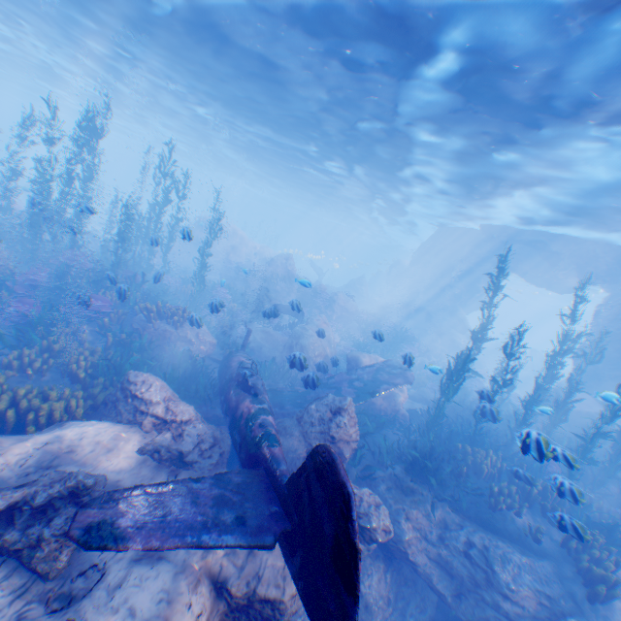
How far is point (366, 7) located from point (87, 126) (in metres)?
12.4

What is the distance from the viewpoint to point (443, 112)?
12.7 m

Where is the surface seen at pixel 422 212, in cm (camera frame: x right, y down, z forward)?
(1083, -952, 3000)

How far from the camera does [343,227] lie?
6794 cm

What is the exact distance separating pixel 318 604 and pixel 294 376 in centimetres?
1079

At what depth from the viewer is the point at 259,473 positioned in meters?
5.14

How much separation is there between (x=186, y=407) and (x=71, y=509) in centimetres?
320

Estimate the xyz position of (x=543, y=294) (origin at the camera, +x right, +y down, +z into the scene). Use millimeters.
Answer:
(43426, -2979, 57781)

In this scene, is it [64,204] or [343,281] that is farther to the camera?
[343,281]

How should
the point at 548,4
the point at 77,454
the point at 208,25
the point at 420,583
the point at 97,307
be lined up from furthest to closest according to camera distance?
1. the point at 208,25
2. the point at 97,307
3. the point at 420,583
4. the point at 548,4
5. the point at 77,454

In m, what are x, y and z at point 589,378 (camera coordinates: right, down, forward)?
(17.51, 4.29, 19.48)

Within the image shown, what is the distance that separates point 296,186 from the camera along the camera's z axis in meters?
40.8

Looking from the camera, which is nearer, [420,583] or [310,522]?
[310,522]

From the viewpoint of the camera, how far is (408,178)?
22.0m

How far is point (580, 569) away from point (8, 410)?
44.6 feet

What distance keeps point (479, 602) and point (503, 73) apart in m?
14.6

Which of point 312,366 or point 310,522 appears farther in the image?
point 312,366

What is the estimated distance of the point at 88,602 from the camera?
3854 mm

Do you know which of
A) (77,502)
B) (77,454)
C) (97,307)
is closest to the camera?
(77,502)

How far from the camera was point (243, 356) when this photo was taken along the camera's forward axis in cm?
1130

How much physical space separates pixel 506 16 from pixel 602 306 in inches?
806

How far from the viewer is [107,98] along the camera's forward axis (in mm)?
14750

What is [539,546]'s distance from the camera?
8.48 m
